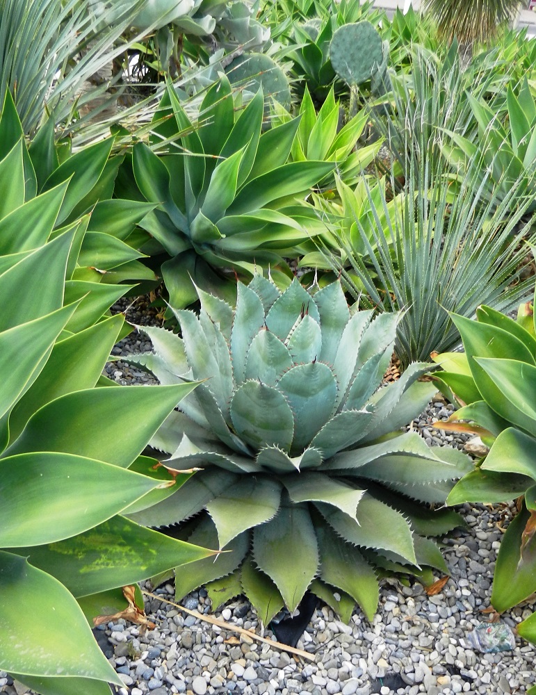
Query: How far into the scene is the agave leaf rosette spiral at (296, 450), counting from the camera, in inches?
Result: approx. 69.1 in
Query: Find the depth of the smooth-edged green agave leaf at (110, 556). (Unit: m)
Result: approx. 1.331 m
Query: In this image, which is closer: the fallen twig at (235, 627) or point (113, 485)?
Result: point (113, 485)
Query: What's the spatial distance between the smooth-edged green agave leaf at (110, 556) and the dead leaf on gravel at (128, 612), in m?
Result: approx. 0.237 m
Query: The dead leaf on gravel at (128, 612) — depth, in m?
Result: approx. 1.528 m
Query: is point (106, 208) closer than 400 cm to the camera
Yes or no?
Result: yes
